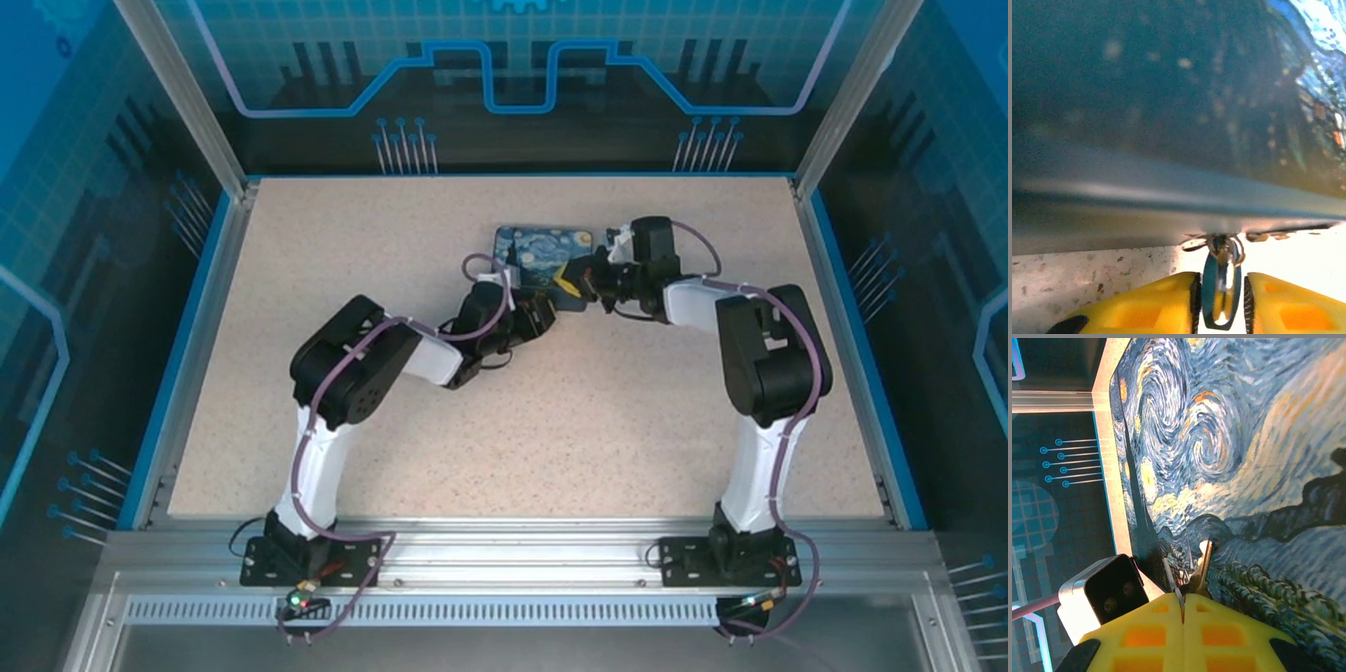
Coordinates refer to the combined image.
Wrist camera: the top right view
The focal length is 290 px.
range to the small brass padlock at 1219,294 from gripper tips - 1.9 cm.
